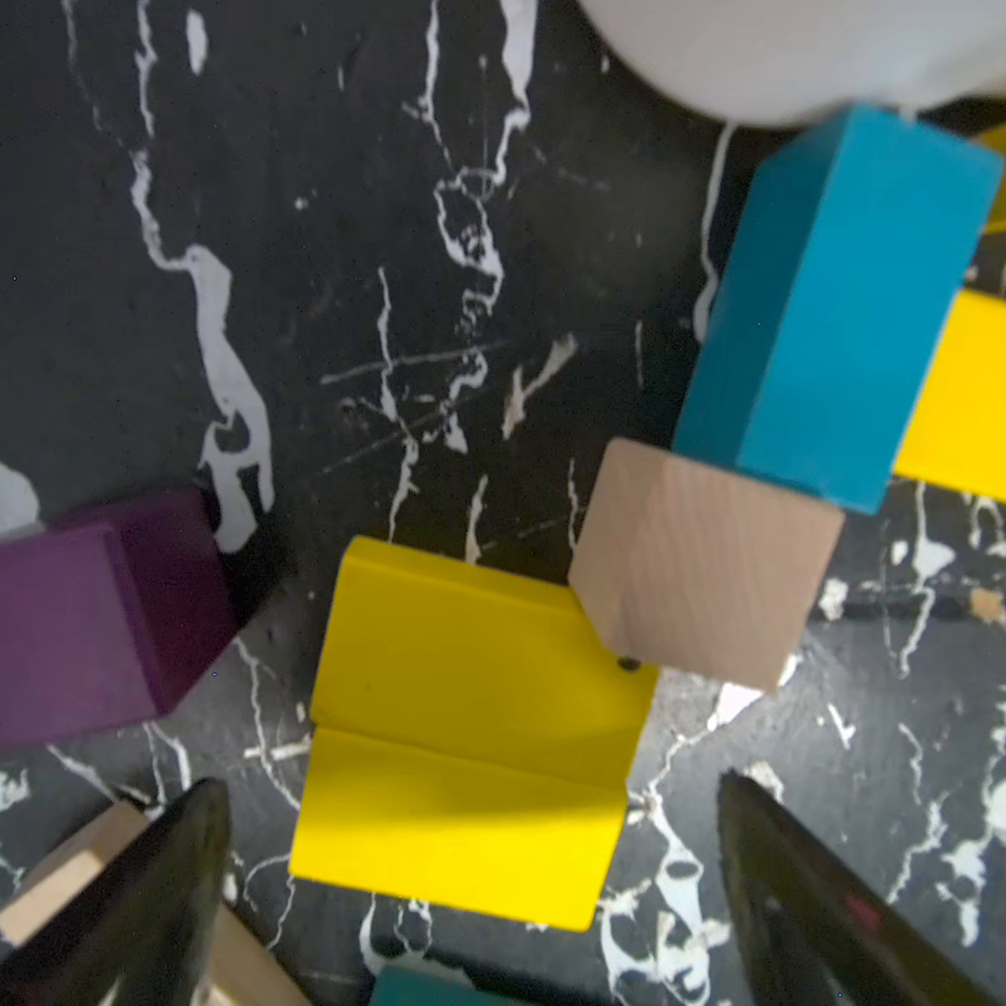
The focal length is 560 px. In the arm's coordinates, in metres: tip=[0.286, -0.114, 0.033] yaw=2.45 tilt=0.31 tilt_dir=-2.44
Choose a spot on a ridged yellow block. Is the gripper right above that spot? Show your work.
Ridged yellow block: at (467, 741)
Going straight down, the gripper lands at: (476, 774)
Gap right in the image ≈ -0.002 m
Gap up in the image ≈ 0.007 m
Image right, in the arm's axes = (cos(yaw), sin(yaw)) = (cos(2.45), sin(2.45)) = (-0.770, 0.638)
Image up, in the arm's axes = (-sin(yaw), cos(yaw)) = (-0.638, -0.770)
Move = gap right · image right + gap up · image up = -0.002 · (-0.770, 0.638) + 0.007 · (-0.638, -0.770) = (-0.003, -0.007) m
Target = tip + move = (0.286, -0.114) + (-0.003, -0.007) = (0.283, -0.121) m
Distance to move = √((-0.003)² + (-0.007)²) = 0.008 m
Lined up (within 0.02 m)? 0.008 < 0.02, so yes
